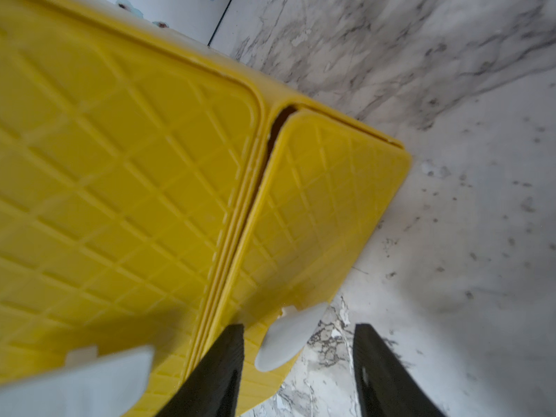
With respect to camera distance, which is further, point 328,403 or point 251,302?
point 328,403

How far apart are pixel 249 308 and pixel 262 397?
0.332ft

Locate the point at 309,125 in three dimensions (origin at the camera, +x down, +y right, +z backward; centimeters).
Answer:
(-2.1, 0.9, -6.1)

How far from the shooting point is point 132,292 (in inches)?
2.76

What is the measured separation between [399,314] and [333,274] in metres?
0.03

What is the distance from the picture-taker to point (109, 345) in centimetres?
7.5

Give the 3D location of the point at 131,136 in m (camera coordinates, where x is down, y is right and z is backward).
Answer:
(-0.014, -0.030, -0.050)

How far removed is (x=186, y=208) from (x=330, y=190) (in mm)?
47

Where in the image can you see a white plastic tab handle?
(287, 339)

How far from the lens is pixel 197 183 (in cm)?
6.2

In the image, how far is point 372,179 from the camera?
9.1 cm

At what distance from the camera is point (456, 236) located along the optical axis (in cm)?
8.9

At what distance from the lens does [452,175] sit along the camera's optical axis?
91 millimetres

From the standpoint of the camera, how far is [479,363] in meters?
0.08

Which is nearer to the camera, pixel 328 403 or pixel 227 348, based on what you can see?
pixel 227 348

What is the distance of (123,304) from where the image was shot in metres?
0.07

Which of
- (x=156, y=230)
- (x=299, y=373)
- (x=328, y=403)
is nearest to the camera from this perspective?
(x=156, y=230)

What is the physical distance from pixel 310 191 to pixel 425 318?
2.99 inches
